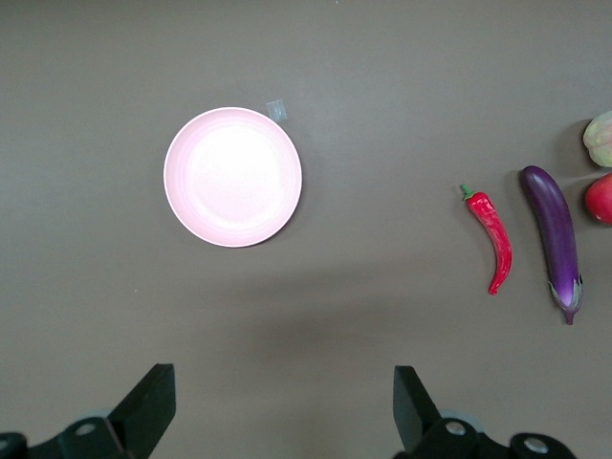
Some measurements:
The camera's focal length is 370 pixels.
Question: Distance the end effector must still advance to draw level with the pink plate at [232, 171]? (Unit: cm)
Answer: Approx. 39.2 cm

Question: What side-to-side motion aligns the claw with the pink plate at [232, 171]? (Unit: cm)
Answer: 10.2 cm to the left

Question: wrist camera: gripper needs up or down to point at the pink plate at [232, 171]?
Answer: Up

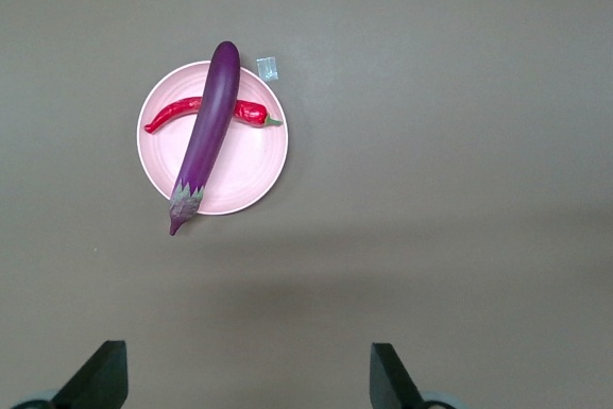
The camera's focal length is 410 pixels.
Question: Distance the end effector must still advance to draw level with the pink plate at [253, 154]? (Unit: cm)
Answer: Approx. 39.5 cm

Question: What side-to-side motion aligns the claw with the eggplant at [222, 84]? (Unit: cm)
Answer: 5.4 cm to the left

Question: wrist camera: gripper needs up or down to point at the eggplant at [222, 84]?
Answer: Up

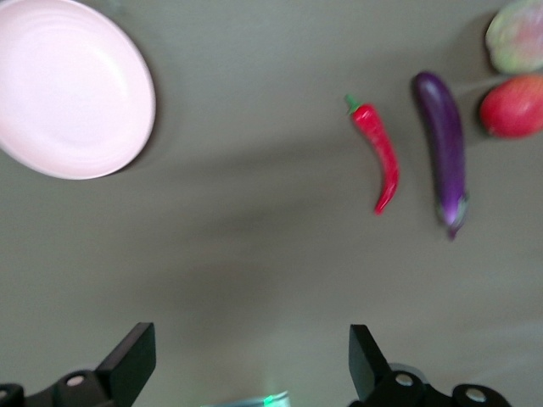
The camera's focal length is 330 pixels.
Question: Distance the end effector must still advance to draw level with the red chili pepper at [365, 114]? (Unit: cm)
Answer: Approx. 26.5 cm

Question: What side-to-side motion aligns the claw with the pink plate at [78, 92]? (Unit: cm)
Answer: 22.4 cm to the left

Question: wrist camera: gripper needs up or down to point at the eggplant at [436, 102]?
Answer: Up

